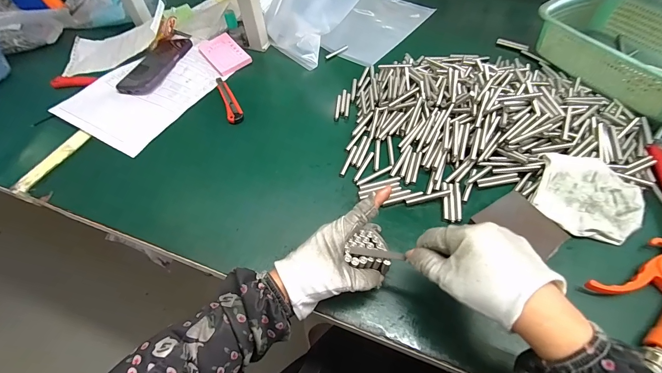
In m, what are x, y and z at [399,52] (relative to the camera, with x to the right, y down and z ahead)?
(0.143, -0.277, 0.637)

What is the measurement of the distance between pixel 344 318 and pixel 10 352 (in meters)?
2.01

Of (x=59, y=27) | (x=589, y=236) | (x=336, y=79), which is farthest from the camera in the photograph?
(x=59, y=27)

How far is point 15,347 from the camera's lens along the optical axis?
1.47m

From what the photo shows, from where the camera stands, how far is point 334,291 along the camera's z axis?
295 millimetres

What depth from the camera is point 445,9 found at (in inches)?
35.28

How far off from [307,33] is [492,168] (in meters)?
0.43

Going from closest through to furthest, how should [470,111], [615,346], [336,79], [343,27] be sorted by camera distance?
[615,346]
[470,111]
[336,79]
[343,27]

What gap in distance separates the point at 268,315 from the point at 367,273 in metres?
0.10

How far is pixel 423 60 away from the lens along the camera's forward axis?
57.3 cm

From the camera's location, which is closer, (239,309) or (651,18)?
(239,309)

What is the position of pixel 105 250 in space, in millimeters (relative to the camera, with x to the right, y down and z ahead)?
(-1307, 371, 1767)

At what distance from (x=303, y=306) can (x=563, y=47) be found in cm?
60.4

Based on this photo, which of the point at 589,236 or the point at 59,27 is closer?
the point at 589,236

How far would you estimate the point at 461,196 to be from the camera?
0.40 m

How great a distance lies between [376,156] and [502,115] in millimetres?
188

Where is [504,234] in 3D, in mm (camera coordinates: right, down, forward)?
(143, 40, 253)

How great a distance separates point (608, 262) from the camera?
0.35 m

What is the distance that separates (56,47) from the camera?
736mm

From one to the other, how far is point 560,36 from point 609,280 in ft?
1.38

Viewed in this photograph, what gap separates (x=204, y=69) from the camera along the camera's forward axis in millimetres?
606

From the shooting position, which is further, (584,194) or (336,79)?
(336,79)

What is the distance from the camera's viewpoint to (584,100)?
0.46 m
